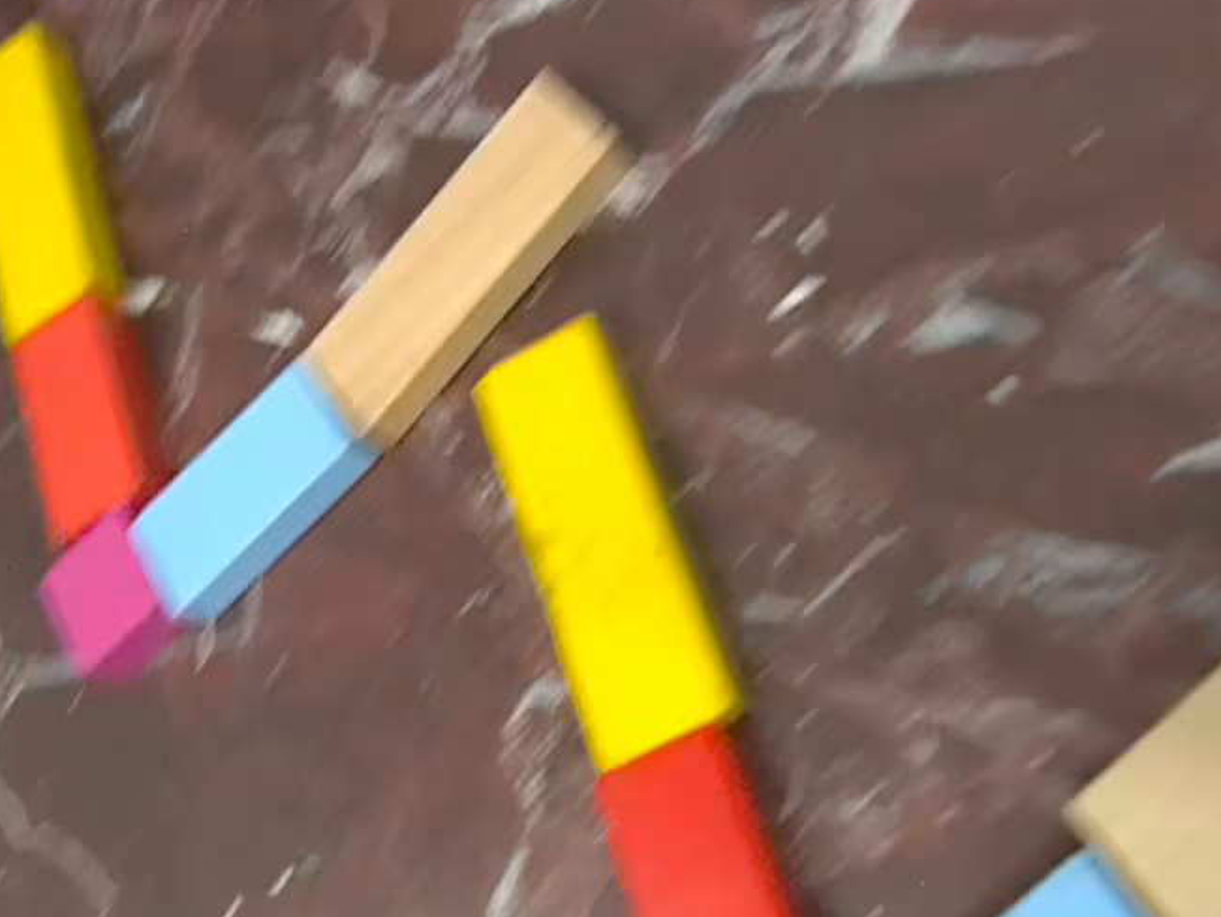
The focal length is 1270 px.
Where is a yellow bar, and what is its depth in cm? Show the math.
Pixel: (628, 607)
Edges: (526, 352), (674, 742)
Apparent size = sqrt((674 - 526)^2 + (742 - 352)^2) = 417 px
Real size: about 9.0 cm
Distance from the camera = focal length * real size / apparent size = 1270 * 9.0 / 417 = 27.4 cm
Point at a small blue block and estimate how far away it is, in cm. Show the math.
Pixel: (290, 459)
Edges: (158, 585), (335, 408)
Apparent size = sqrt((335 - 158)^2 + (585 - 408)^2) = 250 px
Real size: about 6.1 cm
Distance from the camera = focal length * real size / apparent size = 1270 * 6.1 / 250 = 31.0 cm
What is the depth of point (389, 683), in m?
0.306
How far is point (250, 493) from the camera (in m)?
0.316
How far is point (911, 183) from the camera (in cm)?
29.2
